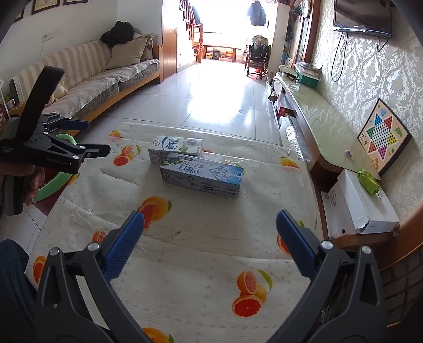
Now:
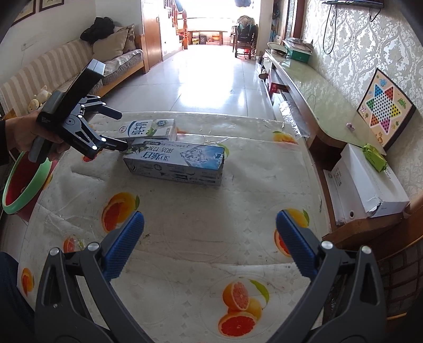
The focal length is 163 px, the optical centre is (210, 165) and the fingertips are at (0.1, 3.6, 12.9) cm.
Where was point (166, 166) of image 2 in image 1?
[198, 179]
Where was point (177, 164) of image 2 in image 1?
[207, 178]
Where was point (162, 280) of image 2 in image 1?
[189, 268]
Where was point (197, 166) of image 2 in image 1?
[223, 181]
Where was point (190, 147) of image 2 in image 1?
[217, 165]
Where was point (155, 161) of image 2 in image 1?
[189, 173]
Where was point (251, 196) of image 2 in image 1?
[260, 207]
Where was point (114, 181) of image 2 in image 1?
[147, 186]
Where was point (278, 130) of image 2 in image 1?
[284, 155]
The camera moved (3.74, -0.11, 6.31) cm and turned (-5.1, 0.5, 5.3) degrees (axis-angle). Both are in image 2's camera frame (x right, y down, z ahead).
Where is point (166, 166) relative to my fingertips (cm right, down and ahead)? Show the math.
Match in image 1: (198, 179)
Lens distortion: small
Without the rotation = (198, 179) rotated by (5.1, -0.5, -5.3) degrees = (197, 166)
Shift in x = 197 - 166 = 31 px
Pixels from centre = 197 - 210 = -13 px
Depth = (focal length · move right - pixels from centre · move ahead) / shift = (163 · 3.74 - (-13) · 6.31) / 31 = (609.62 - (-82.03)) / 31 = 691.65 / 31 = 22.3 cm
Right of the camera ≈ -6.2 cm
Down from the camera ≈ 0.2 cm
From the fingertips = (right, down, depth) - fingertips = (-6.2, 0.2, 22.3) - (0.1, 3.6, 12.9) = (-6.3, -3.4, 9.4) cm
Between the fingers? no
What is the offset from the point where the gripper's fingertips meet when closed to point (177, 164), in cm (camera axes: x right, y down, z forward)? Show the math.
Match in image 1: (207, 178)
Lens distortion: small
Without the rotation = (207, 178) rotated by (5.1, -0.5, -5.3) degrees = (206, 164)
Shift in x = 206 - 177 = 29 px
Pixels from centre = 206 - 210 = -4 px
Depth = (focal length · move right - pixels from centre · move ahead) / shift = (163 · 3.74 - (-4) · 6.31) / 29 = (609.62 - (-25.24)) / 29 = 634.86 / 29 = 21.9 cm
Right of the camera = (x - centre x) · depth / focal length = (177 - 210) · 21.9 / 163 = -4.4 cm
Down from the camera = (y - centre y) · depth / focal length = (164 - 165) · 21.9 / 163 = -0.1 cm
From the fingertips = (right, down, depth) - fingertips = (-4.4, -0.1, 21.9) - (0.1, 3.6, 12.9) = (-4.5, -3.7, 9.0) cm
Between the fingers? no
